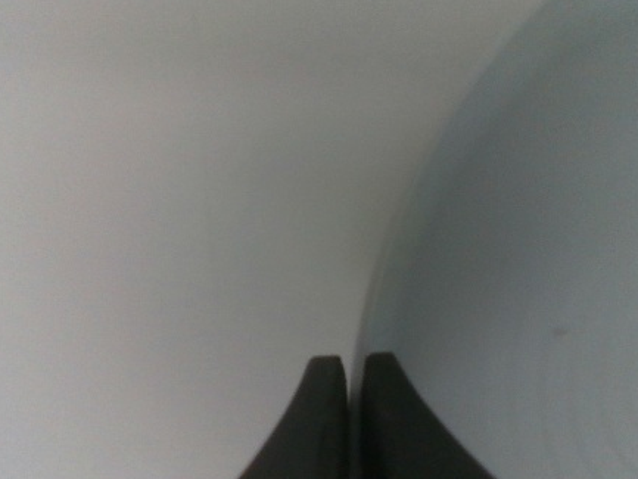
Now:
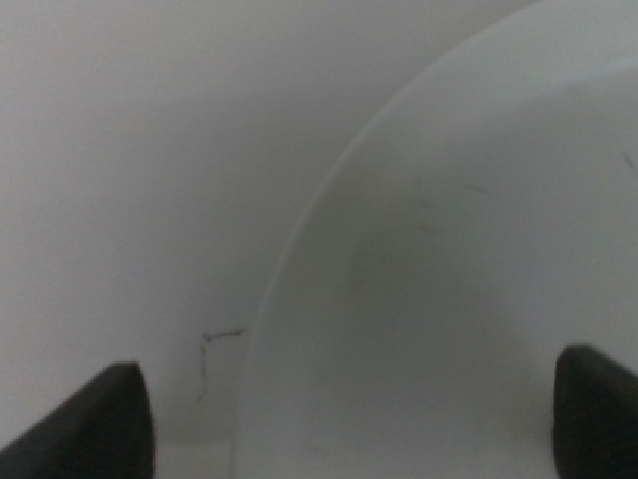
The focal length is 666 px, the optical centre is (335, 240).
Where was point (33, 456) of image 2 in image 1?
on the gripper
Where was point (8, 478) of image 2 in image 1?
on the gripper
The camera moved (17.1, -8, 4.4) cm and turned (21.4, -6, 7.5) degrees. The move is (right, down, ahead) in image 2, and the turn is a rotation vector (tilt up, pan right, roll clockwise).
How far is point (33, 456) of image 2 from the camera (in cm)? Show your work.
In image 1: it moves with the camera, so can't triangulate
Depth ≈ 8.7 cm
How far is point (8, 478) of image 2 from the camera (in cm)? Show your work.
In image 1: it moves with the camera, so can't triangulate
Depth ≈ 8.2 cm
